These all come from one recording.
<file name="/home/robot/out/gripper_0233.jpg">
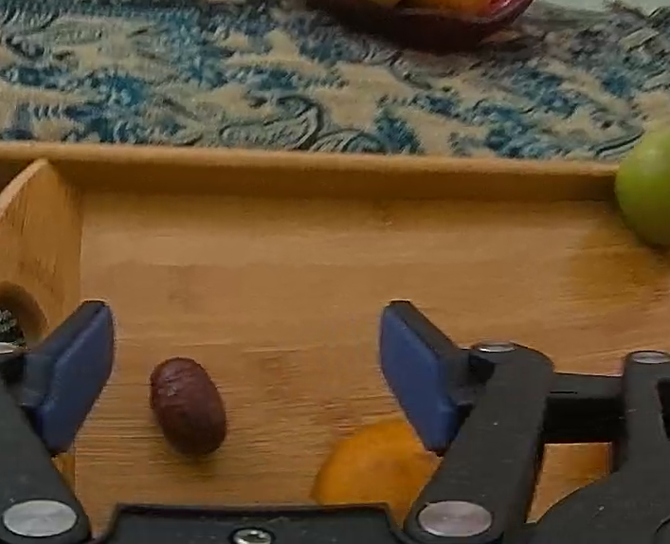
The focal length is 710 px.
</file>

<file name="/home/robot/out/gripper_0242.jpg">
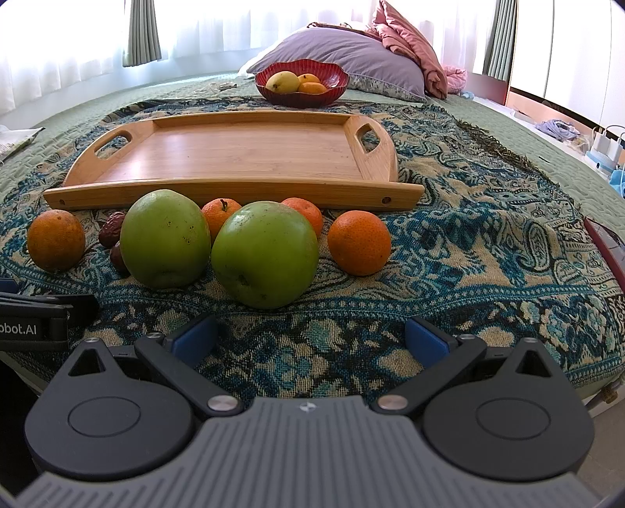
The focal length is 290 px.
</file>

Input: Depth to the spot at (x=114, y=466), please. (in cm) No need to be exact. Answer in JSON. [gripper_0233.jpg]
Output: {"value_cm": 19}
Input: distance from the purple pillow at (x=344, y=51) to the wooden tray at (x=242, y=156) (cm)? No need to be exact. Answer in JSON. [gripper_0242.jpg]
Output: {"value_cm": 83}
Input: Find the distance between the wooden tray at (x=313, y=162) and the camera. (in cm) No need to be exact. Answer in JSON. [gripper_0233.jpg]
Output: {"value_cm": 29}
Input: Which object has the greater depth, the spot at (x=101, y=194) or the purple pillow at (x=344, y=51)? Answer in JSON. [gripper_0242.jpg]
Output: {"value": "purple pillow at (x=344, y=51)"}
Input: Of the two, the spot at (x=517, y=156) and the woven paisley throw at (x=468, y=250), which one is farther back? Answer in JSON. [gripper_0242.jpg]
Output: {"value": "spot at (x=517, y=156)"}
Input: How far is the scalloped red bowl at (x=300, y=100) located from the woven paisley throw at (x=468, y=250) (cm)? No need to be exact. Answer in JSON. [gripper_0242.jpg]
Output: {"value_cm": 49}
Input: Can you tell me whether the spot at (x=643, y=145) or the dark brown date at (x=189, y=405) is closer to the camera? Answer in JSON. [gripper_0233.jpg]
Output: {"value": "dark brown date at (x=189, y=405)"}
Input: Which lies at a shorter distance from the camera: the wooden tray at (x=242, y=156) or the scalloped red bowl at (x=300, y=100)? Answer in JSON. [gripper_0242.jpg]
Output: {"value": "wooden tray"}
